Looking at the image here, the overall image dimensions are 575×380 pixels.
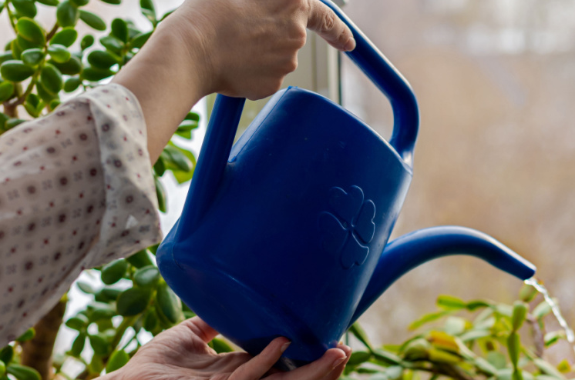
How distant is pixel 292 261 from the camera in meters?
0.49

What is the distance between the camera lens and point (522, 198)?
107cm

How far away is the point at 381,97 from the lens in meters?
1.08

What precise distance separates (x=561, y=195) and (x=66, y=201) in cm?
79

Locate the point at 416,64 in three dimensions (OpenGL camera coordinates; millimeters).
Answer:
(169, 163, -1067)

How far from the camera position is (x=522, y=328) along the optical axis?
3.38ft

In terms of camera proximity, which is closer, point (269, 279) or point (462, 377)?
point (269, 279)

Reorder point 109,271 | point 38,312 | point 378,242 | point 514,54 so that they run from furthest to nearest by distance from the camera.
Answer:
point 514,54 → point 109,271 → point 378,242 → point 38,312

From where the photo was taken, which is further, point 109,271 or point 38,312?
point 109,271

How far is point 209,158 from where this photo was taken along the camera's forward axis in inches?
20.0

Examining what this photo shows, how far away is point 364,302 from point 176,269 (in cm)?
14

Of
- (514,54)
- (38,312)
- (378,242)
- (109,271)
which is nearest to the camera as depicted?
(38,312)

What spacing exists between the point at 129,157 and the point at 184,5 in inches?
4.5

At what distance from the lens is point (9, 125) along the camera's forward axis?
2.73 feet

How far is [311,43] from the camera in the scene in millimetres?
1028

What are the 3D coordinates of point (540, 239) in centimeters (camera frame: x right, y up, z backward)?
(34, -7, -108)

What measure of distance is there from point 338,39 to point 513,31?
1.85 ft

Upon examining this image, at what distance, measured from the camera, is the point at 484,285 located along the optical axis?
3.63 ft

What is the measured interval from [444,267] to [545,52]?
1.03 feet

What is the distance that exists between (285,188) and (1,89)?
0.43 meters

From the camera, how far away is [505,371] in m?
0.86

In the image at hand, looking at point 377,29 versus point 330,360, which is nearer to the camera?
point 330,360

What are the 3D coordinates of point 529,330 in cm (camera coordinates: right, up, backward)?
(32, -18, -104)
